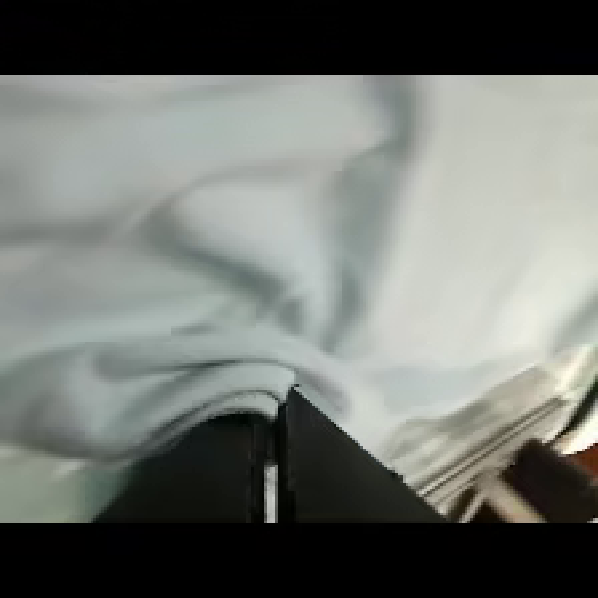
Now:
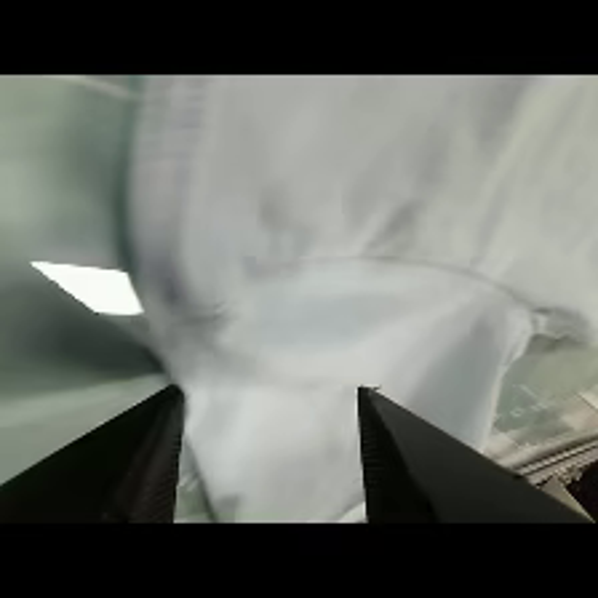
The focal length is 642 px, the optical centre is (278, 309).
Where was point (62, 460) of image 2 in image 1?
on the gripper
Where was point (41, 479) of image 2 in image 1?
on the gripper
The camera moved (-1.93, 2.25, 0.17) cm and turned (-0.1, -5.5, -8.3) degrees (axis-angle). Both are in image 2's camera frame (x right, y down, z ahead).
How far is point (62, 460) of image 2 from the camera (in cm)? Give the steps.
Same point in image 1: it moves with the camera, so can't triangulate
Estimated depth ≈ 8.1 cm
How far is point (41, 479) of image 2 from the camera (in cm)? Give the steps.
Same point in image 1: it moves with the camera, so can't triangulate
Estimated depth ≈ 7.5 cm
